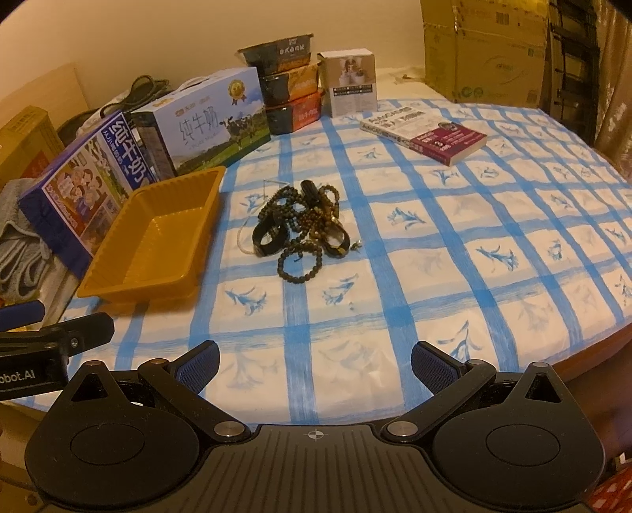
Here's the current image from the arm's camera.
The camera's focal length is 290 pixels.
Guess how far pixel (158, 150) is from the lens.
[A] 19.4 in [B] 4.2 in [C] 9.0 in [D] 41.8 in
[A]
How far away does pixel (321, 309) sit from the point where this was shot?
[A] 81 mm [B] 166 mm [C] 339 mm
[C]
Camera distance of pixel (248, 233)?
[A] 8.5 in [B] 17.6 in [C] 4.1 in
[B]
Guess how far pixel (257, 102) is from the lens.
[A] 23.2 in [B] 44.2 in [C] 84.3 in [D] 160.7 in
[A]
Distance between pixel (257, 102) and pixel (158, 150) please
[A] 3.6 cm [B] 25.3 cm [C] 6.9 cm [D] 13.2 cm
[B]
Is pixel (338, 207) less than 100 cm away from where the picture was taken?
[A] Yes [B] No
[A]
